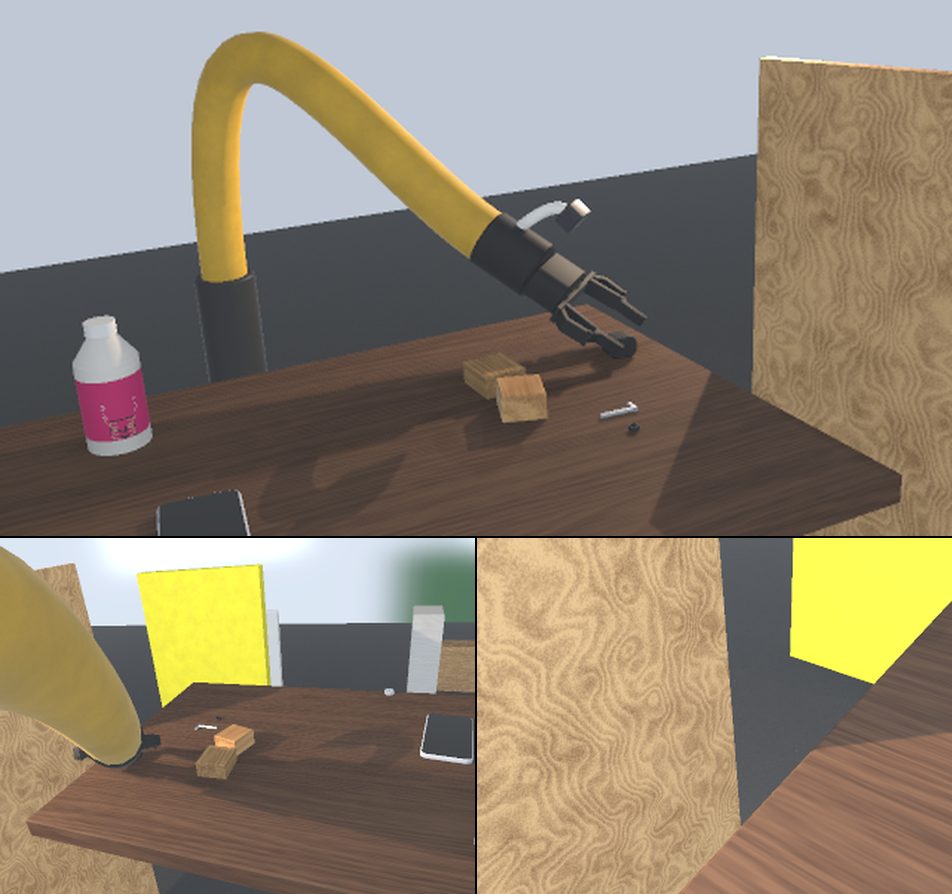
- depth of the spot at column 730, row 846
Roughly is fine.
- Roughly 18 cm
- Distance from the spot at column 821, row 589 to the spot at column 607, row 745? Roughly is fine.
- Roughly 137 cm
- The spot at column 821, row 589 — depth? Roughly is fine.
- Roughly 171 cm
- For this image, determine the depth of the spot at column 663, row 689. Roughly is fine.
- Roughly 57 cm
